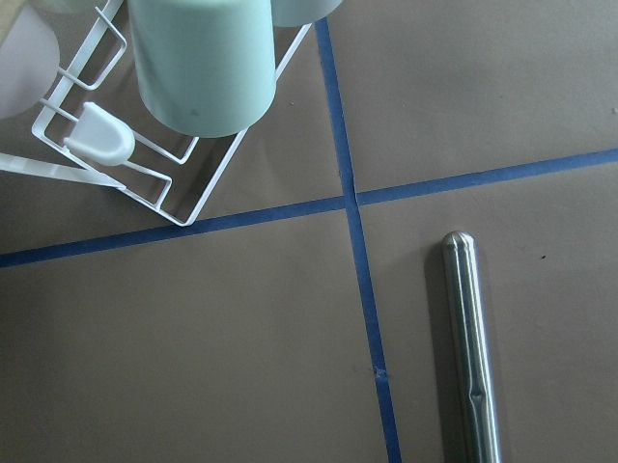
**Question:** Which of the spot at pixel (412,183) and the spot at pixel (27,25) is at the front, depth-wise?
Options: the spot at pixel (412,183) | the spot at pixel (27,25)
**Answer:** the spot at pixel (27,25)

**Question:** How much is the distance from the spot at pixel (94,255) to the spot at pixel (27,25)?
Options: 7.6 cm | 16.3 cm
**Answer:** 16.3 cm

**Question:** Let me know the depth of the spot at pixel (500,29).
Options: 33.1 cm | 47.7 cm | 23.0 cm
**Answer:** 33.1 cm

